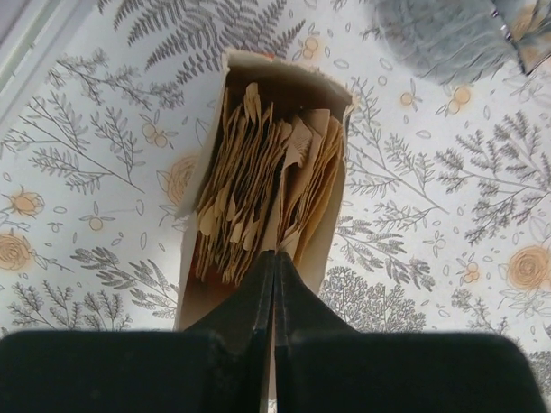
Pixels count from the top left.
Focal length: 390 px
The point at x=46, y=392 sits 3 cm from the camera.
The point at x=85, y=297 sits 29 cm from the camera.
The point at x=18, y=142 sits 26 cm from the camera.
The point at x=274, y=169 sits 16 cm from the camera.
The point at x=77, y=26 sits 25 cm from the camera.
